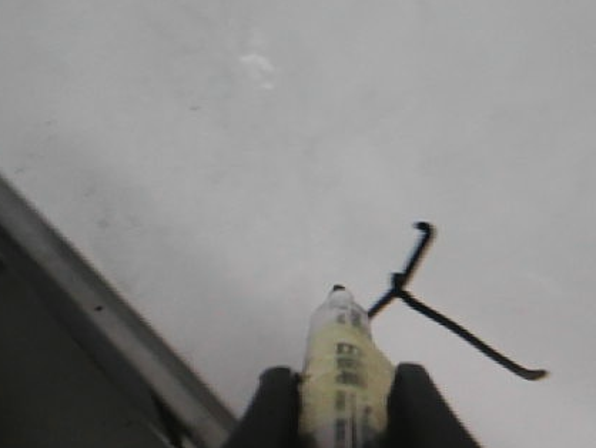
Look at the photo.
the spot at <581, 23> distance from viewpoint	22.4cm
the spot at <277, 357> depth (from camera)	28.3cm
the spot at <429, 400> distance from viewpoint	9.8cm
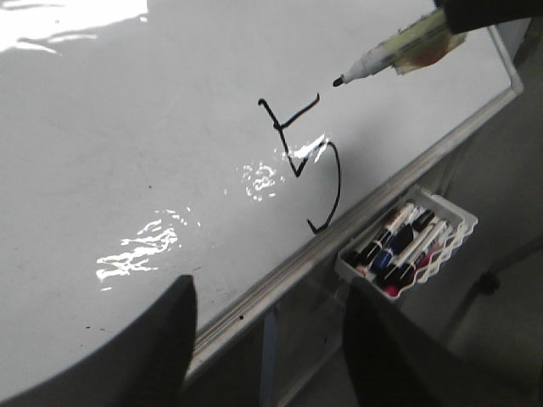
the whiteboard at <128, 127> distance from viewpoint	26.5cm
the marker at <386, 58> depth (from camera)	26.4cm
the spot at <170, 378> distance from viewpoint	6.8cm
